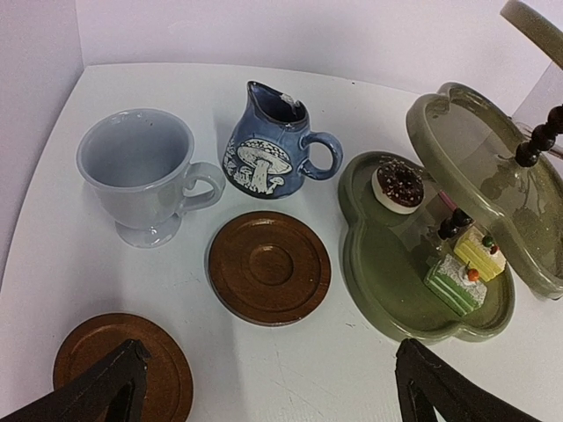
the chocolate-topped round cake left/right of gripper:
Right.
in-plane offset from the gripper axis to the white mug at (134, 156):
11.9 centimeters to the left / 2.5 centimeters up.
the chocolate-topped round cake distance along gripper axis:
24.0 centimeters.
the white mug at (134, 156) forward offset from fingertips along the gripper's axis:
17.1 centimeters.
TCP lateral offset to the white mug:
11.9 centimeters to the left.
